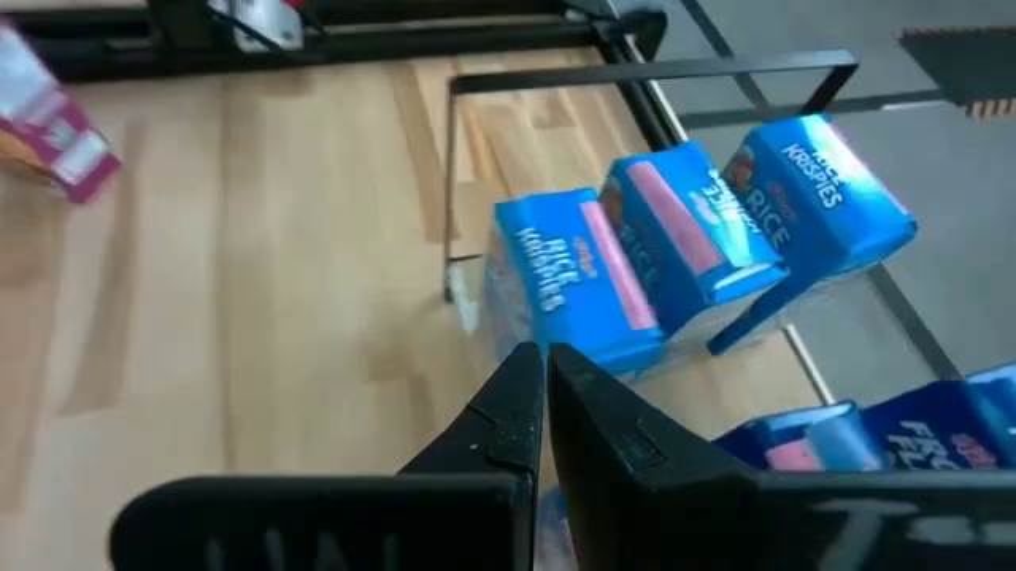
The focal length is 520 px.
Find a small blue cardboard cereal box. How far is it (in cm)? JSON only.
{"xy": [834, 221], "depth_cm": 21.2}
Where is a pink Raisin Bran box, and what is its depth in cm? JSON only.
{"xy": [54, 148], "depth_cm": 32.7}
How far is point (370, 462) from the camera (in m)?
0.30
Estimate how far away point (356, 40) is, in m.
0.46
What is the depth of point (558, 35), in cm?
49.6
